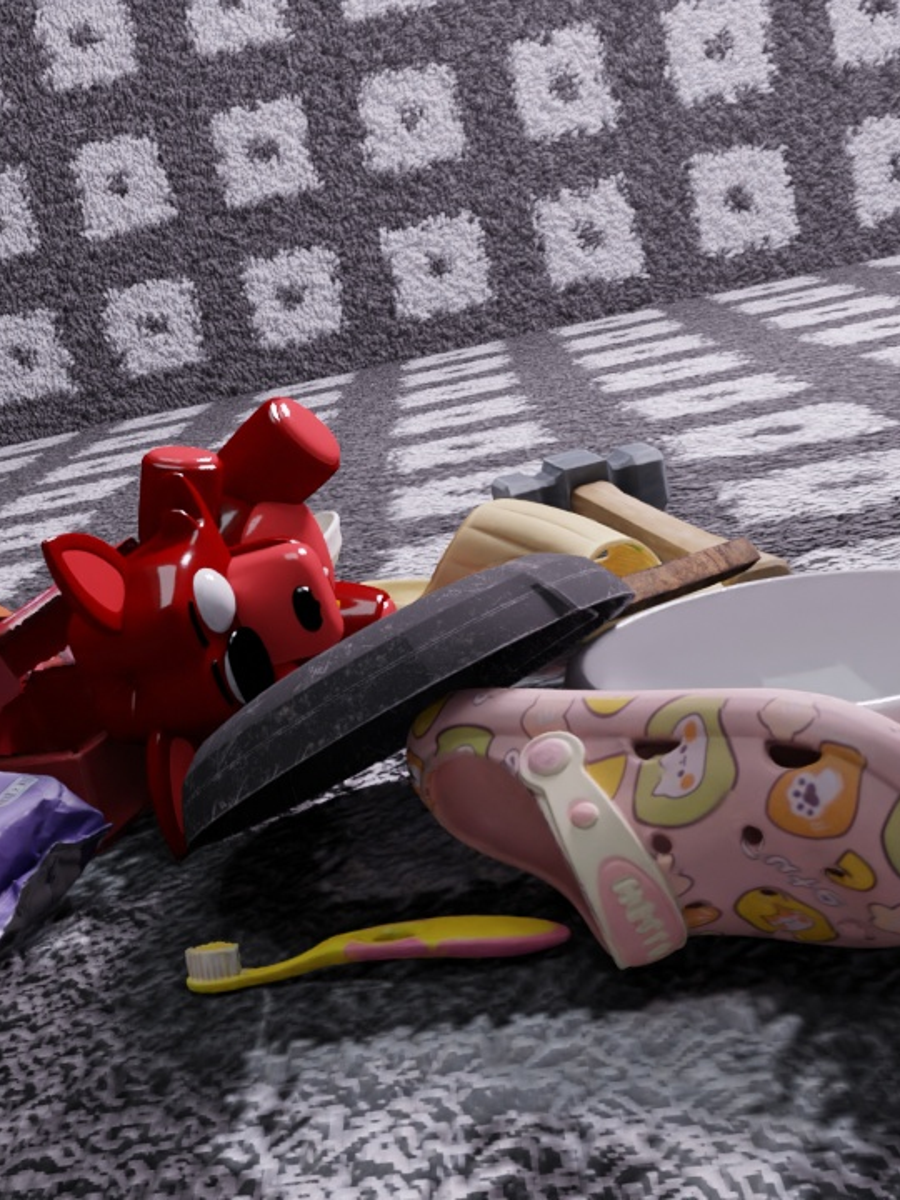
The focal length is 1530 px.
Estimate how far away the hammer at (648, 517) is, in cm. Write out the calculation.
Edges: (519, 472), (787, 572)
True span across the line of sight ≈ 18.2 cm
Span in pixels = √((787 - 519)² + (572 - 472)²) = 286 px
Distance from the camera = focal length · true span / span in pixels = 1530 · 18.2 / 286 = 97.4 cm
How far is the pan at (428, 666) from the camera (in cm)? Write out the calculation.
Edges: (184, 840), (748, 542)
True span across the line of sight ≈ 27.5 cm
Span in pixels = √((748 - 184)² + (840 - 542)²) = 638 px
Distance from the camera = focal length · true span / span in pixels = 1530 · 27.5 / 638 = 65.9 cm
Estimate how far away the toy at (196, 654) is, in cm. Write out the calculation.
Edges: (291, 400), (179, 853)
True span across the line of sight ≈ 22.1 cm
Span in pixels = √((291 - 179)² + (853 - 400)²) = 467 px
Distance from the camera = focal length · true span / span in pixels = 1530 · 22.1 / 467 = 72.4 cm
